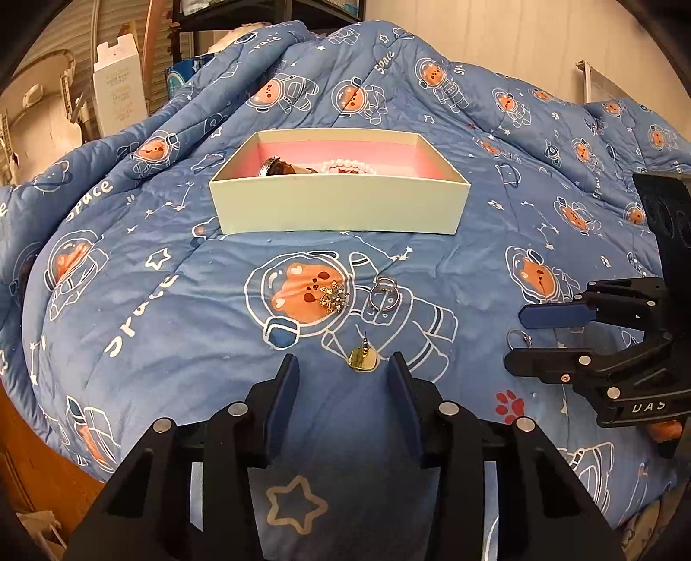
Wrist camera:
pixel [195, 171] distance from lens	27.8 centimetres
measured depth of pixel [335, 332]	14.0 centimetres
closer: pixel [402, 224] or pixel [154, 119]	pixel [402, 224]
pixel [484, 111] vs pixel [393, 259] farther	pixel [484, 111]
